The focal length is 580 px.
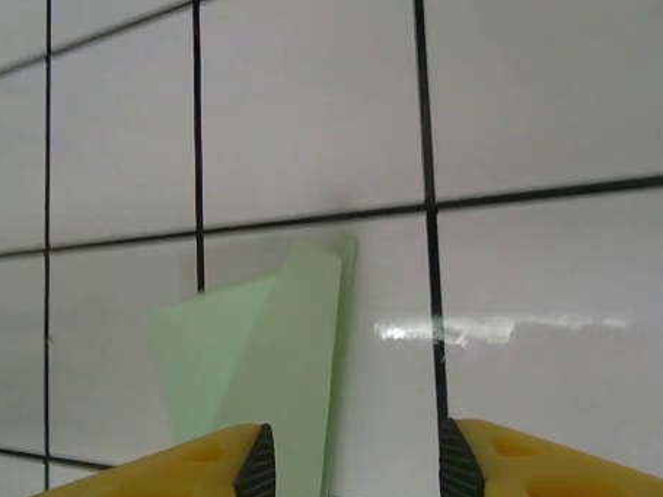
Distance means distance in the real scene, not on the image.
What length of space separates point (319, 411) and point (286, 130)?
10.4cm

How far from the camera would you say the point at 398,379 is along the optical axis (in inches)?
7.55

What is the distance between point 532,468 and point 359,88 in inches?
6.22

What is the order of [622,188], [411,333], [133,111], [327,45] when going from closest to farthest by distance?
[622,188], [411,333], [327,45], [133,111]

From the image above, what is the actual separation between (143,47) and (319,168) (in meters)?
0.11

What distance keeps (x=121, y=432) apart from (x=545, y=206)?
200 mm

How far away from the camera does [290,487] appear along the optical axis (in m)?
0.20

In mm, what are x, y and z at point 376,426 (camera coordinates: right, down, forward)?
(15, 60, 195)

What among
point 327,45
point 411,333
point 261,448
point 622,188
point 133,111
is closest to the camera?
point 261,448

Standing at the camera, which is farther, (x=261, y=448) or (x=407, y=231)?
(x=407, y=231)

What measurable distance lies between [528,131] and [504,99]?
1.3 cm

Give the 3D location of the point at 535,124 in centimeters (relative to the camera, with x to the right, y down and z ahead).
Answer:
(6.2, -3.8, 17.3)

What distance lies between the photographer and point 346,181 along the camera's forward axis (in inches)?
8.07

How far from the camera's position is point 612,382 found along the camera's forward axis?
0.16 meters

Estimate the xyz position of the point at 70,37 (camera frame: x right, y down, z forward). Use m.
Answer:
(-0.130, -0.105, 0.286)

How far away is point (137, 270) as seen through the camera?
0.25 metres

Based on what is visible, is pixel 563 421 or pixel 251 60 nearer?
pixel 563 421

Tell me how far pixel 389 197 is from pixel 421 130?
25 mm

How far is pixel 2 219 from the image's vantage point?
1.004ft

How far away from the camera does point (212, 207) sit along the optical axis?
23.5 centimetres

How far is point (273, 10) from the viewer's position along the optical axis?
0.22m

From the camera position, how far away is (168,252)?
246mm

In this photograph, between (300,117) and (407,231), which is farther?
(300,117)
